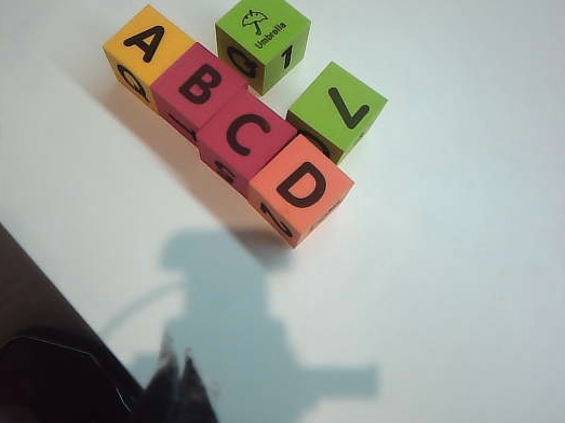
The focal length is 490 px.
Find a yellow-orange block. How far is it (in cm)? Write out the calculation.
Position in the image: (150, 42)
Opposite edges: (124, 84), (174, 24)
Apparent span = sqrt((174 - 124)^2 + (84 - 24)^2) = 78 px
Real span ≈ 6.2 cm
Distance = focal length * real span / apparent span = 490 * 6.2 / 78 = 38.9 cm
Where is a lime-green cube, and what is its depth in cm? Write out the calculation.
Position in the image: (264, 31)
Opposite edges: (233, 8), (292, 66)
Apparent span = sqrt((292 - 233)^2 + (66 - 8)^2) = 83 px
Real span ≈ 6.6 cm
Distance = focal length * real span / apparent span = 490 * 6.6 / 83 = 39.0 cm
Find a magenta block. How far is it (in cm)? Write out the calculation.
Position in the image: (244, 134)
Opposite edges: (216, 171), (268, 107)
Apparent span = sqrt((268 - 216)^2 + (171 - 107)^2) = 82 px
Real span ≈ 6.0 cm
Distance = focal length * real span / apparent span = 490 * 6.0 / 82 = 35.9 cm
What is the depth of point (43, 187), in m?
0.385
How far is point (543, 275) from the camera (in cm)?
35.2
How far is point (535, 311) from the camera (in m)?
0.345
